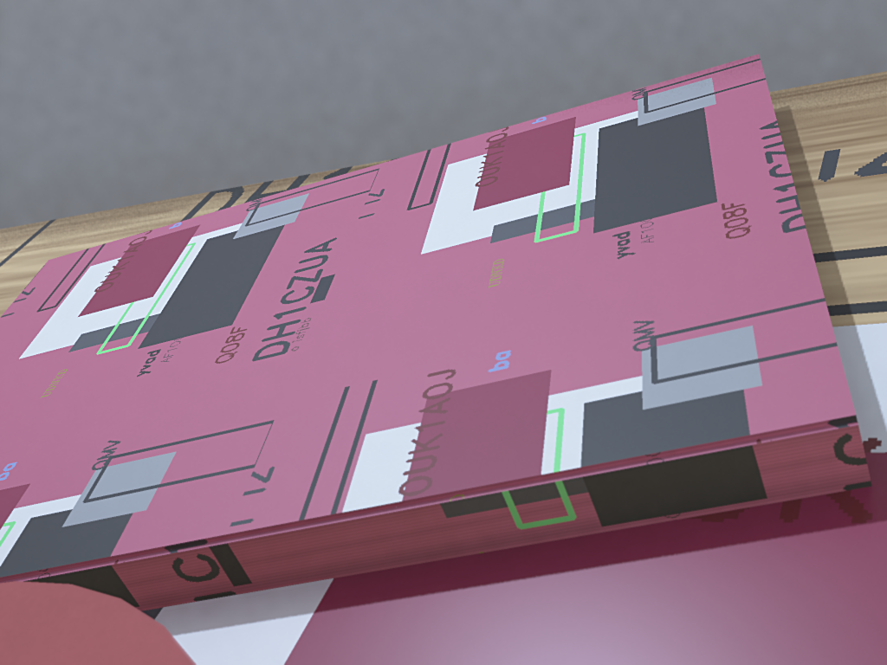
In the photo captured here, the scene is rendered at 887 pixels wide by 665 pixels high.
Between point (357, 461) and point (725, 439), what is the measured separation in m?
0.062

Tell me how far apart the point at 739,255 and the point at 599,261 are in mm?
27

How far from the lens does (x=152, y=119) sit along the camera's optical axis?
0.661m

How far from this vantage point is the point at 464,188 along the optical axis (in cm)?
26.7

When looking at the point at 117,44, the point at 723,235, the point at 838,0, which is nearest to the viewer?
the point at 723,235

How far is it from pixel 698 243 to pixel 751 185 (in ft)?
0.068

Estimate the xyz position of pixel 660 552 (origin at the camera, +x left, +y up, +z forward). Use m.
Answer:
(-0.032, -0.032, 0.164)

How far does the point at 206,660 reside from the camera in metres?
0.180

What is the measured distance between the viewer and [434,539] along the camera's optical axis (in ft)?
0.581

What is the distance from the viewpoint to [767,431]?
158 millimetres

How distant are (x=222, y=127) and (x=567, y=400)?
1.651ft

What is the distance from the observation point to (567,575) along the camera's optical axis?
167 millimetres

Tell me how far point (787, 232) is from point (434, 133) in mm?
409

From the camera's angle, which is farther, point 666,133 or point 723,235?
point 666,133

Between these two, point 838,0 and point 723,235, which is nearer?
point 723,235

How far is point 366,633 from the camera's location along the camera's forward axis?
172mm

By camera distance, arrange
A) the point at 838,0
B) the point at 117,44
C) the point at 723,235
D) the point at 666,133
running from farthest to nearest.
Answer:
the point at 117,44 → the point at 838,0 → the point at 666,133 → the point at 723,235

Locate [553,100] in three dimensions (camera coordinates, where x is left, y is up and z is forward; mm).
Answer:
(-54, 114, 556)

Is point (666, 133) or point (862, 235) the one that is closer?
point (862, 235)

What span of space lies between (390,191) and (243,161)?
0.392m

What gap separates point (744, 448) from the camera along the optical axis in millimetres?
159

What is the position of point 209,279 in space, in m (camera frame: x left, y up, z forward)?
(0.058, 0.013, 0.276)

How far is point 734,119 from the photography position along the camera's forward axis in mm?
245
